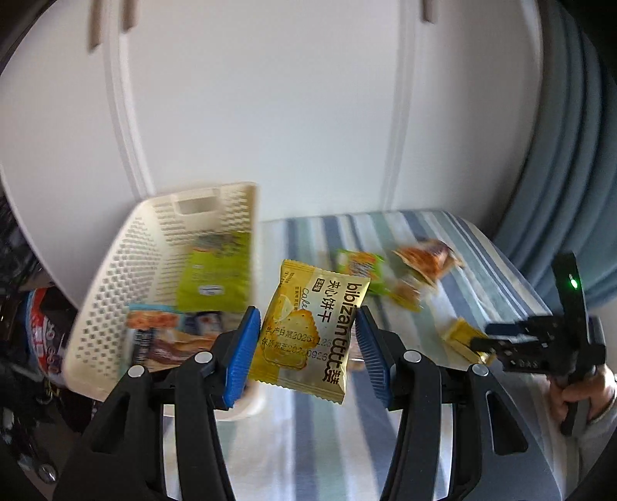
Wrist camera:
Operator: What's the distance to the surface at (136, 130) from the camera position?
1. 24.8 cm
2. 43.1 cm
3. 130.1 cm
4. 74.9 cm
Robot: 1
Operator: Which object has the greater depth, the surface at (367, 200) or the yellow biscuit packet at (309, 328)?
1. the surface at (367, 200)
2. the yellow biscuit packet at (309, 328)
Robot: 1
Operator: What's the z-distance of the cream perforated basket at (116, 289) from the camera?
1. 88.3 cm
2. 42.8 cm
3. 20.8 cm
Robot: 3
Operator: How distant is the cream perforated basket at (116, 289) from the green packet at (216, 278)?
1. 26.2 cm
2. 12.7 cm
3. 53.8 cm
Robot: 2
